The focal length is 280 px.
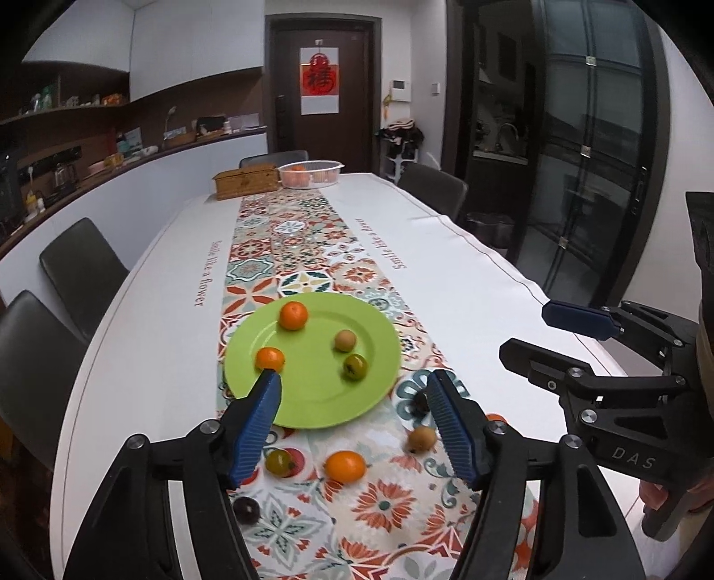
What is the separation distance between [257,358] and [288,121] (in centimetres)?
239.4

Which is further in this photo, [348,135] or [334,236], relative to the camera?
[348,135]

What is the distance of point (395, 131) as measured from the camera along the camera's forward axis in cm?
193.3

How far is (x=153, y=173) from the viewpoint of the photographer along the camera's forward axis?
142.3 centimetres

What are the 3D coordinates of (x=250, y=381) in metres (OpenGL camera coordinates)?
(-0.122, -0.092, -0.298)

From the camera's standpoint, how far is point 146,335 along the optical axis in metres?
0.37

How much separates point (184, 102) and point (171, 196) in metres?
0.81

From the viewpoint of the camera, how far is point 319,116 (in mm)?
2024

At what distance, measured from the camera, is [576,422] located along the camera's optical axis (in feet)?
0.23

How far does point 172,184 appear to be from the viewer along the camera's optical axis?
1556 mm

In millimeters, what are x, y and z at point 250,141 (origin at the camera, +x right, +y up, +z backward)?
(-741, 1159, -1620)

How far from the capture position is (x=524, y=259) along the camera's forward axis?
1.42 meters

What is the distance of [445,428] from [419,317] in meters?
0.33

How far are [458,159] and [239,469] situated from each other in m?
2.26

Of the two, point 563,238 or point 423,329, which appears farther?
point 563,238

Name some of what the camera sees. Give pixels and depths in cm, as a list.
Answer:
- green fruit [354,366]: 30.3 cm
- white basket [311,171]: 94.2 cm
- wooden box [246,182]: 94.9 cm
- tan fruit [346,340]: 33.7 cm
- green plate [322,392]: 30.1 cm

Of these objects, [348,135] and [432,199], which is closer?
[432,199]

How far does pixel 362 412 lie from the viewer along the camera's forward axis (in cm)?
26.5
